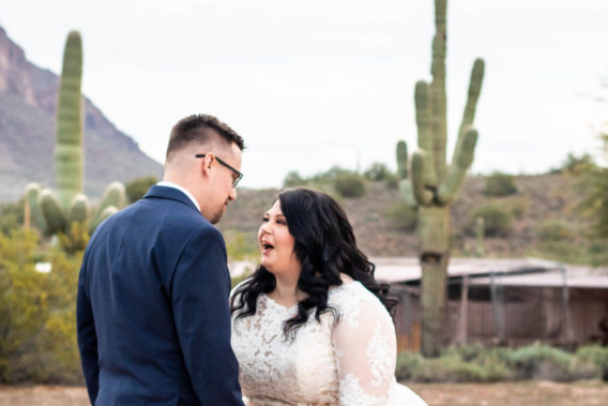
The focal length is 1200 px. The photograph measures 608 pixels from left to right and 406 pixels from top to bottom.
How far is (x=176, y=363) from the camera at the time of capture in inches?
131

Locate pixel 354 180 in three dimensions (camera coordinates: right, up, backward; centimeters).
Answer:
(280, 124, -6650)

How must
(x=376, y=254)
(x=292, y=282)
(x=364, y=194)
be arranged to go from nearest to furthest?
(x=292, y=282), (x=376, y=254), (x=364, y=194)

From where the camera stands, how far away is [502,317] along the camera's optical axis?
3173cm

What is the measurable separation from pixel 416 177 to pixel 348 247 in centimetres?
1959

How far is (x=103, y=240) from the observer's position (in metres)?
3.52

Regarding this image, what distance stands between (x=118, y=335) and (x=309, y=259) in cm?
77

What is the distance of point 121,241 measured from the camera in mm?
3426

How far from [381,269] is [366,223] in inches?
946

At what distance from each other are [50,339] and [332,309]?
54.5ft

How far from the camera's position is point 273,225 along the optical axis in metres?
3.89

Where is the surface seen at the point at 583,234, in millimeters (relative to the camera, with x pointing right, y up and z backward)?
(8808, -980, -37937)

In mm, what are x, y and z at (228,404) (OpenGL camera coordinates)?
(-207, -552, -3281)

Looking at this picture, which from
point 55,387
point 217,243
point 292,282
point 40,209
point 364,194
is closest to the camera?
point 217,243

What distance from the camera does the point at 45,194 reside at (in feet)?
77.0

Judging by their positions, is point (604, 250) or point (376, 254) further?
point (376, 254)

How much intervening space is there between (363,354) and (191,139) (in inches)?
33.7

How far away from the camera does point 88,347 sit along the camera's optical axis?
3.71m

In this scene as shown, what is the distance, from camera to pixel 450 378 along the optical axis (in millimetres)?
22648

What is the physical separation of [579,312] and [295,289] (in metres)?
30.0

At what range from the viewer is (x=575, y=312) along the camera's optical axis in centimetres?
3282

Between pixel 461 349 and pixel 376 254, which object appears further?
pixel 376 254

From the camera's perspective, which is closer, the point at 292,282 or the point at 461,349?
the point at 292,282
